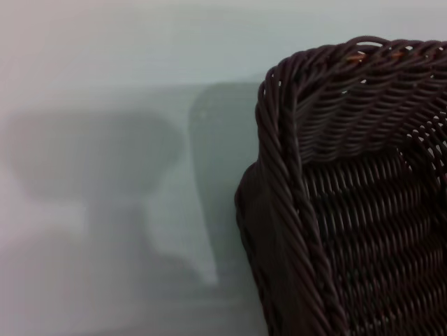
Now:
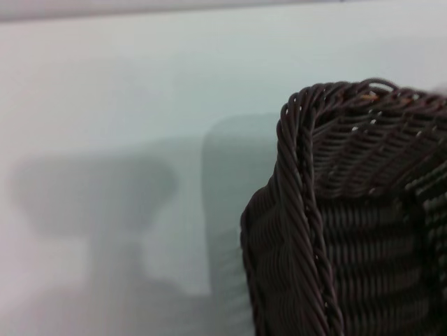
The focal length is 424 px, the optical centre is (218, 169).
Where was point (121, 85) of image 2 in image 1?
[116, 21]
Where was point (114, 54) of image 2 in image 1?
out of view
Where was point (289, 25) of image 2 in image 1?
out of view
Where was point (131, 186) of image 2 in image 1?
[117, 132]
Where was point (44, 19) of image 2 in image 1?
out of view
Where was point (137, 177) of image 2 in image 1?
[124, 123]
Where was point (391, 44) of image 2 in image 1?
[413, 11]
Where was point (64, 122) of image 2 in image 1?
[49, 53]
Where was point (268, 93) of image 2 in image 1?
[277, 48]
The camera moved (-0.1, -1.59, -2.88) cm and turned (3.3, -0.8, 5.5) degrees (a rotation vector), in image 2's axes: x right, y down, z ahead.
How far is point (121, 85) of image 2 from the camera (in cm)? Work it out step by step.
In image 1: (116, 21)
Lens distortion: small
With the camera's turn undone = (116, 21) rotated by (-3.3, 0.8, -5.5) degrees = (112, 58)
Shift in y = 58 - 85 = -27 px
Pixels from centre = 58 - 169 = -111 px
Depth = (focal length * move down - pixels from centre * move ahead) / shift = (424 * (-1.59) - (-111) * (-2.88)) / (-27) = (-674.16 - 319.68) / (-27) = -993.84 / (-27) = 36.8 cm
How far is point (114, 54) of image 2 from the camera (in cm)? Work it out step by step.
In image 1: out of view, so can't triangulate
Estimated depth ≈ 38.7 cm
